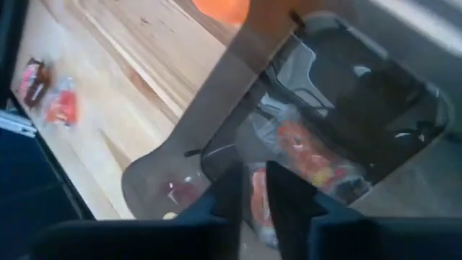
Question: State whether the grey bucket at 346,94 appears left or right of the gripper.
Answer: Right.

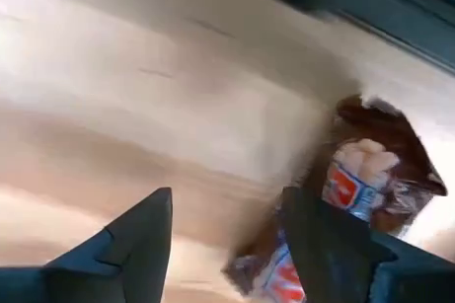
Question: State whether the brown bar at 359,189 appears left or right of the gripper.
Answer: Right.

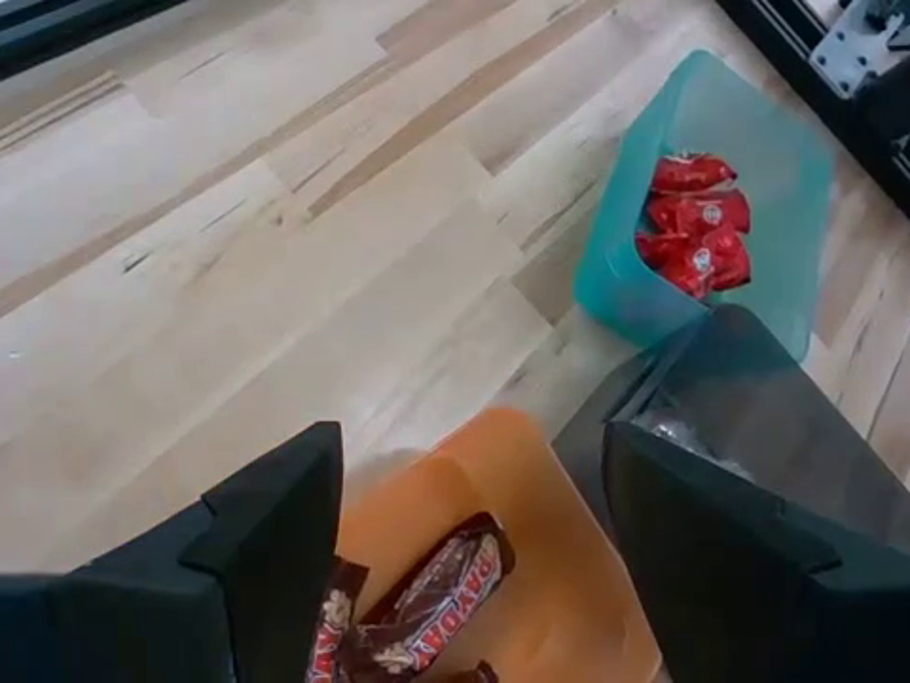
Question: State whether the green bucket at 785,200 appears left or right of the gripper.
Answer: Right.

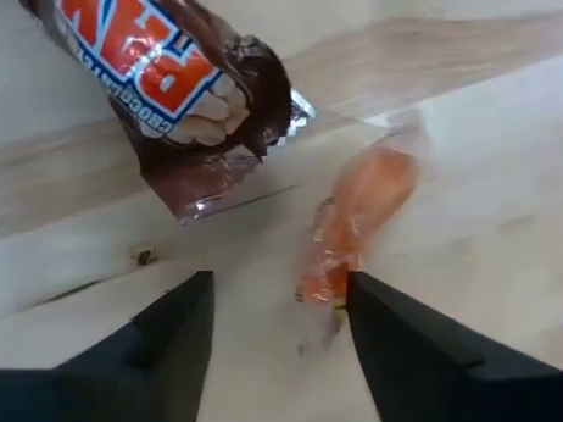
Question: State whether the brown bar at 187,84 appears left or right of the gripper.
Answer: Left.

